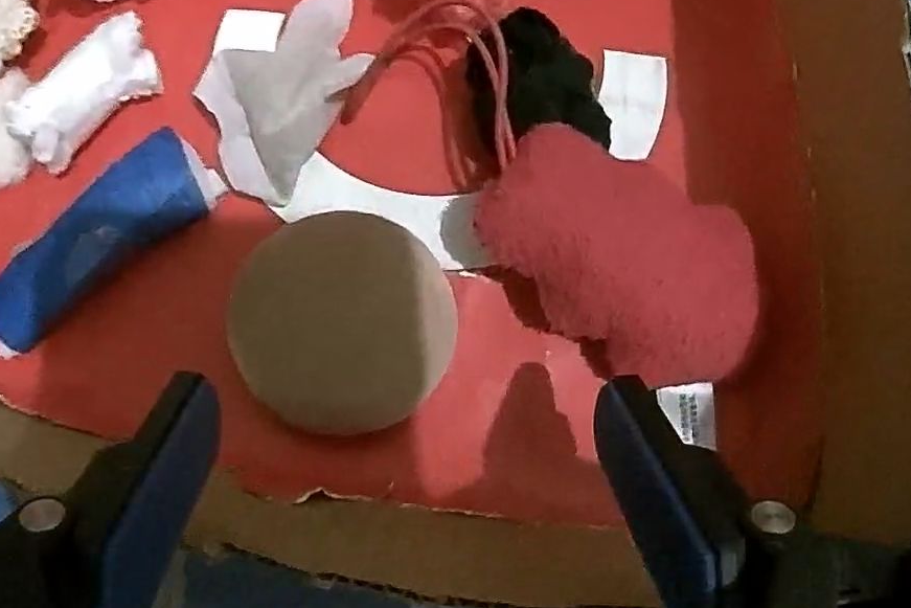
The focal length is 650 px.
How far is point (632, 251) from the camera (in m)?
0.13
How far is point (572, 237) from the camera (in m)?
0.13
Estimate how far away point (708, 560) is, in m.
0.06
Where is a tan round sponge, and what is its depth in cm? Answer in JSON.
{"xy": [341, 311], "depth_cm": 14.7}
